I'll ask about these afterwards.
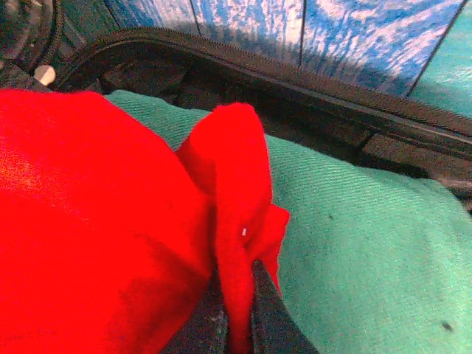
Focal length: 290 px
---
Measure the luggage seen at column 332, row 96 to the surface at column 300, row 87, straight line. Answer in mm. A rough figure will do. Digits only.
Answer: 18
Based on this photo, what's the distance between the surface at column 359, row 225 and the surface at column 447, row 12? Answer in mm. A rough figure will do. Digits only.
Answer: 160
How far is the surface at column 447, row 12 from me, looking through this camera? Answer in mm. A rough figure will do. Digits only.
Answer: 178
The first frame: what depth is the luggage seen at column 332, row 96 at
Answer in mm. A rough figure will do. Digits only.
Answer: 153
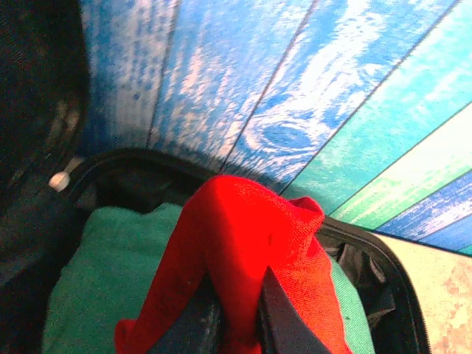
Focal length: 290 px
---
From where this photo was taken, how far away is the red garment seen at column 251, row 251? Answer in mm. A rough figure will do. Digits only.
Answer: 78
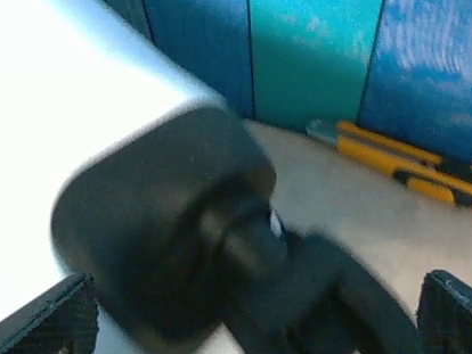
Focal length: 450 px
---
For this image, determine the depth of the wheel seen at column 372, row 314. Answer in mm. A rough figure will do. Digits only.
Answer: 129
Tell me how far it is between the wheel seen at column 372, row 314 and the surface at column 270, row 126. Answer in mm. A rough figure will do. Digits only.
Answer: 287
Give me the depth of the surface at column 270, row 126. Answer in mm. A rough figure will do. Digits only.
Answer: 402
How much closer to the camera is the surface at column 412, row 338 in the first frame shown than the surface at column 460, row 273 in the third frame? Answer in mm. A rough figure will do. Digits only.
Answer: 211
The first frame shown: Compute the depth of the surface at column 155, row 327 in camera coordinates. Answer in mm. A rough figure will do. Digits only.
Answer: 100
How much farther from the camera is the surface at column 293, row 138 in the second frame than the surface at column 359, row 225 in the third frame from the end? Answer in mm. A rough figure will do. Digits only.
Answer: 210
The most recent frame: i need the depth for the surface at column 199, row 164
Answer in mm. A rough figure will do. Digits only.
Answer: 138
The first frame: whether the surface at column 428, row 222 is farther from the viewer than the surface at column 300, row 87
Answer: no
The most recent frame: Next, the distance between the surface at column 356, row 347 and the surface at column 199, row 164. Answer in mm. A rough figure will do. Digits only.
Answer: 73
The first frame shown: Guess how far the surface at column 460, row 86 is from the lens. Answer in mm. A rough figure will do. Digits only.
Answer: 219
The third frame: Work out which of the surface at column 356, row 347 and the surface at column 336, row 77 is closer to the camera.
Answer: surface at column 356, row 347
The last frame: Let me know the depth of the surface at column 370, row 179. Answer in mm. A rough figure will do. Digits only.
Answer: 359
